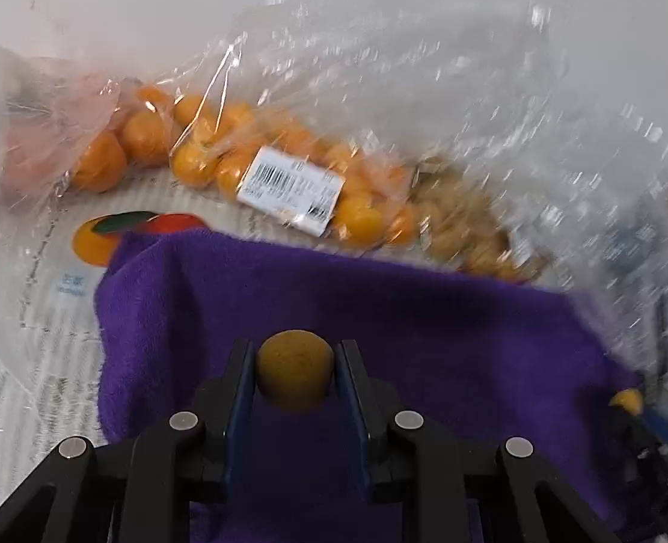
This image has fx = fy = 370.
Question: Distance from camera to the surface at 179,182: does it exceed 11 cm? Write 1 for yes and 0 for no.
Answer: 1

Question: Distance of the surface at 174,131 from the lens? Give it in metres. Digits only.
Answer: 0.213

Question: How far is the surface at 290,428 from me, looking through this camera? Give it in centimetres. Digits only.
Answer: 15.4

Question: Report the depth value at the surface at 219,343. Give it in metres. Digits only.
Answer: 0.163

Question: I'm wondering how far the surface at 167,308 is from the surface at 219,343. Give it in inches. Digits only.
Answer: 1.4

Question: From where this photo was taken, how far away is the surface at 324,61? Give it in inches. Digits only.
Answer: 8.5

